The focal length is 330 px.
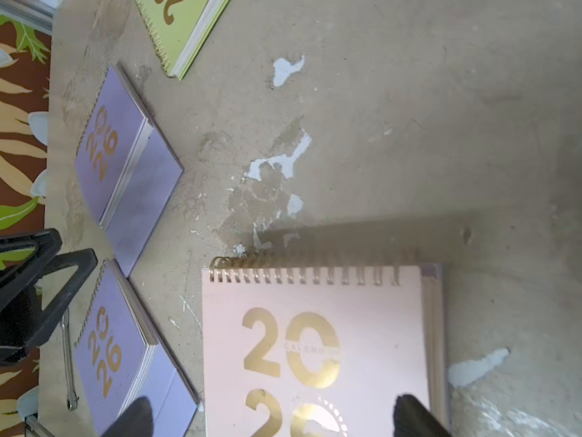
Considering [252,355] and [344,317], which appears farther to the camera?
[252,355]

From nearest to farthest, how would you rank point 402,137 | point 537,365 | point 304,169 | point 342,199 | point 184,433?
point 537,365
point 402,137
point 342,199
point 304,169
point 184,433

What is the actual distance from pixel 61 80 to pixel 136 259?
1.374ft

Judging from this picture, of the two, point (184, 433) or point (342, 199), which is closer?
point (342, 199)

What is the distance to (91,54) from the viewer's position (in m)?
0.504

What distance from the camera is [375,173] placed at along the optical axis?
0.687 feet

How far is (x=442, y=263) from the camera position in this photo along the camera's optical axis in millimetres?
183

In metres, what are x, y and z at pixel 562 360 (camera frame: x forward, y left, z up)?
(0.151, -0.118, -0.058)

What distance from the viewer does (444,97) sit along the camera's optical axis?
0.619ft

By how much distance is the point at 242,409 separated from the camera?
0.683 ft

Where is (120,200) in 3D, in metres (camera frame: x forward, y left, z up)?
(0.390, 0.206, 0.020)

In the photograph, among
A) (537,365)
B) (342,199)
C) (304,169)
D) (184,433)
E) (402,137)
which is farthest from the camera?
(184,433)

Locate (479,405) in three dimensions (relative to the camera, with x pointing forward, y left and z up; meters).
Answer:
(0.168, -0.093, -0.086)

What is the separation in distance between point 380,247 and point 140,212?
0.281 meters

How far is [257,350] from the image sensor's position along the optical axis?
0.670 feet

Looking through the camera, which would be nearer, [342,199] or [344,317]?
[344,317]

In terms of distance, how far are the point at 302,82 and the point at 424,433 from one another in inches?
8.69

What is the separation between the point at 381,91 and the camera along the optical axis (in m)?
0.211

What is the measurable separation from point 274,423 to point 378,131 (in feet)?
0.576

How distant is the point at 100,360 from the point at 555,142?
45.5 centimetres

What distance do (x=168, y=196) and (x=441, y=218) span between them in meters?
0.263

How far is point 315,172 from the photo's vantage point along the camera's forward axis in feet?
0.773

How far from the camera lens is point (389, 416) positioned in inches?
6.38
